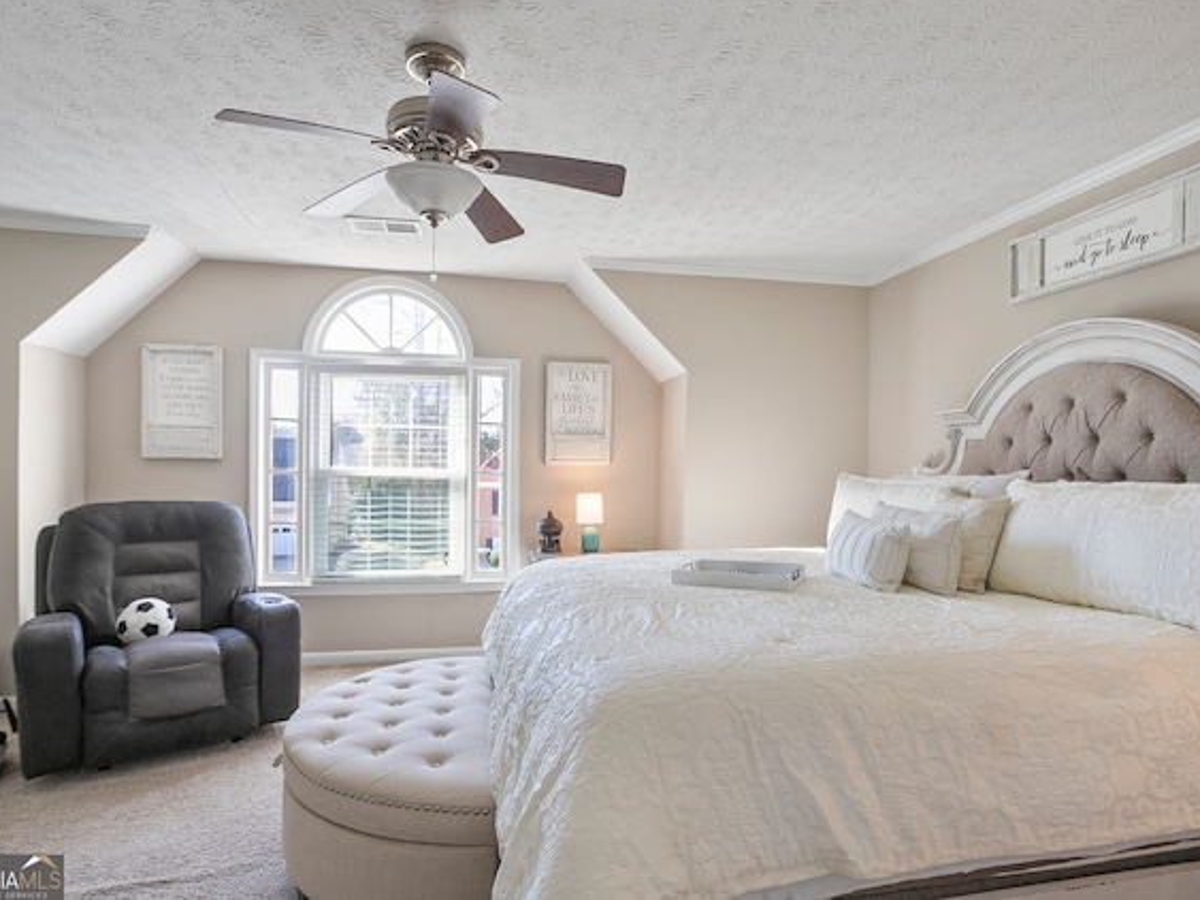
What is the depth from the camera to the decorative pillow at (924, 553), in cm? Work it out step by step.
Opposite edges: (878, 502), (953, 595)
True size across the line of sight: about 37.4 cm
Apparent size = sqrt((953 - 878)^2 + (595 - 502)^2) = 119 px
Focal length: about 680 px
Depth = focal length * true size / apparent size = 680 * 37.4 / 119 = 213.7 cm
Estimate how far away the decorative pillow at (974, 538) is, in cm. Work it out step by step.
Opposite edges: (974, 496), (974, 593)
True size across the line of sight: about 31.0 cm
Apparent size = 593 - 496 = 97 px
Depth = focal length * true size / apparent size = 680 * 31.0 / 97 = 217.3 cm
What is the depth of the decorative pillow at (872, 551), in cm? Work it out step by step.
Opposite edges: (827, 540), (907, 563)
True size across the line of sight: about 26.7 cm
Apparent size = sqrt((907 - 827)^2 + (563 - 540)^2) = 83 px
Depth = focal length * true size / apparent size = 680 * 26.7 / 83 = 218.7 cm
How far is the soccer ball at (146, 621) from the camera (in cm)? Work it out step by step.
Opposite edges: (115, 620), (176, 620)
True size across the line of sight: about 26.8 cm
Apparent size = 176 - 115 = 61 px
Depth = focal length * true size / apparent size = 680 * 26.8 / 61 = 298.8 cm
